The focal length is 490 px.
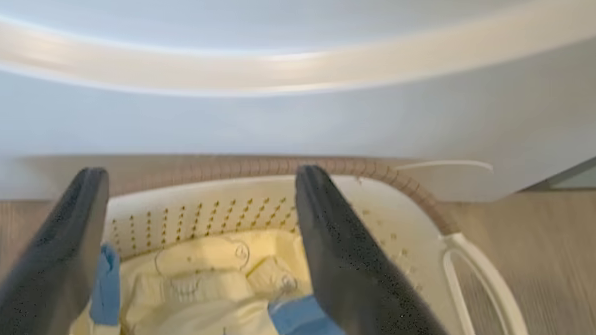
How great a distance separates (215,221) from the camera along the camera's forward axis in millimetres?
371

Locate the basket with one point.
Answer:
(205,214)

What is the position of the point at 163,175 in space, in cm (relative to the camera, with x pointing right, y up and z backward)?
(-8.5, -0.6, -30.6)

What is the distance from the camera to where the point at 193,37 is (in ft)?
0.700

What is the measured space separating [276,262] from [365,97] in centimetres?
17.9

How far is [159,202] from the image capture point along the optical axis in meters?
0.326

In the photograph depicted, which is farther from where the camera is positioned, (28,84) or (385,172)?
(385,172)

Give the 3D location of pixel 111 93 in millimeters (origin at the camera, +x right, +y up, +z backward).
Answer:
(-89, 35, -224)

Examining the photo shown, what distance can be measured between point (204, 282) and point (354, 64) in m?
0.206

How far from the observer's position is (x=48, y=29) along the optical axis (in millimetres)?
190

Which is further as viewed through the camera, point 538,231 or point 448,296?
point 538,231

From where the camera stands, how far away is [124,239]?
35.2cm

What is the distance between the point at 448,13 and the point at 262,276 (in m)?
0.240

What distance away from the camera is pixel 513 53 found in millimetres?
231

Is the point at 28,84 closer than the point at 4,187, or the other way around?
the point at 28,84

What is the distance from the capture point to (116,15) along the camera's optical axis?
0.190 m

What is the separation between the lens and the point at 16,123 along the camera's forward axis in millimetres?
243

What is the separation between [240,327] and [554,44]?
0.763ft
